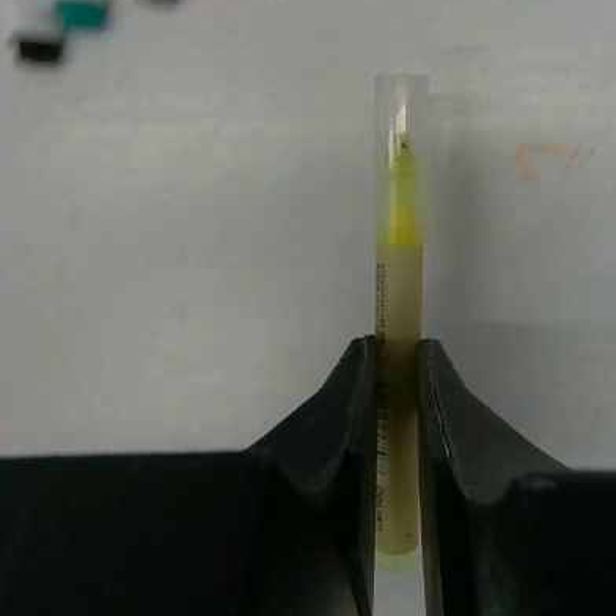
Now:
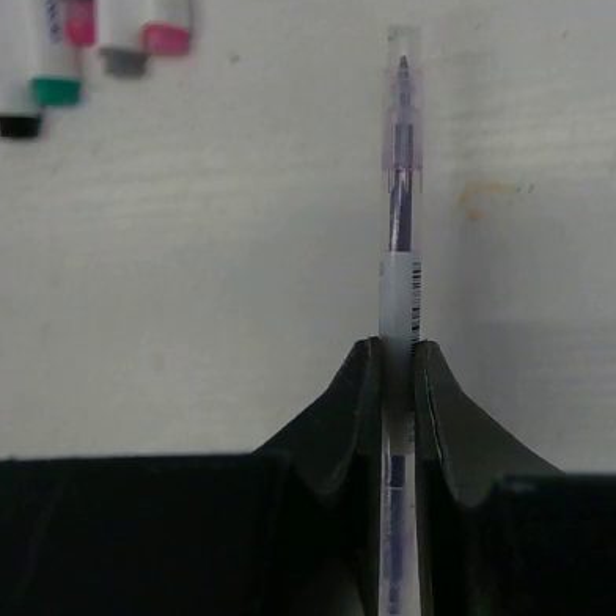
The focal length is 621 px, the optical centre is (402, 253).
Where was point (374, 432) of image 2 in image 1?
on the gripper
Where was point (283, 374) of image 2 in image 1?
[310, 337]
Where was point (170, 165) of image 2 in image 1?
[201, 104]
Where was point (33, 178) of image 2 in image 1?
[53, 108]
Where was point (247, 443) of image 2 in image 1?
[267, 407]
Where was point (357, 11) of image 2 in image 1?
out of view
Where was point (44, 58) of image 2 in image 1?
out of view
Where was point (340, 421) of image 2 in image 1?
on the gripper
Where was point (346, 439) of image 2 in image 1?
on the gripper
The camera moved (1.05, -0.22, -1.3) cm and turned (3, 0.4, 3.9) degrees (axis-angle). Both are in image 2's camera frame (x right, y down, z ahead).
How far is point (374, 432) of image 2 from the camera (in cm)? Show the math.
In image 1: it moves with the camera, so can't triangulate
Estimated depth ≈ 8.9 cm
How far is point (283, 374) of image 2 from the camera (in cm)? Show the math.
In image 1: (310, 337)
Lens distortion: small
Without the rotation = (310, 337) rotated by (-3, -0.4, -3.9) degrees = (312, 377)
Disparity in x = 312 − 283 = 29 px
Pixels from centre = 312 − 402 = -90 px
Depth = (focal length × move right − pixels from centre × move ahead) ÷ disparity = (621 × 1.05 − (-90) × (-1.3)) ÷ 29 = (652.05 − 117) ÷ 29 = 535.05 ÷ 29 = 18.4 cm
